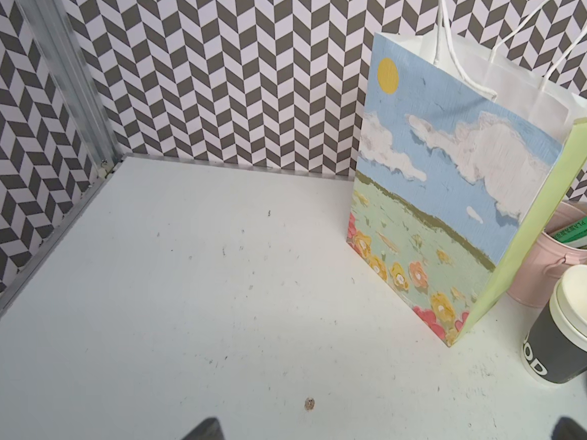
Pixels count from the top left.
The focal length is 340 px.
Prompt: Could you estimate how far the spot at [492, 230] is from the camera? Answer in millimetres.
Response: approx. 273 millimetres

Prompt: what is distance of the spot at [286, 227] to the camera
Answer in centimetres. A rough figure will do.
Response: approx. 54 centimetres

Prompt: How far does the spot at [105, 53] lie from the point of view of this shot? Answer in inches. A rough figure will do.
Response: approx. 23 inches

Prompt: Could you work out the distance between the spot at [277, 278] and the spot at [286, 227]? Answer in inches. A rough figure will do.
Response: approx. 4 inches

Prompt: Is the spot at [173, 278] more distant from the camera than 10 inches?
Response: yes

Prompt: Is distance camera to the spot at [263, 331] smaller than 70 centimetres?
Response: yes

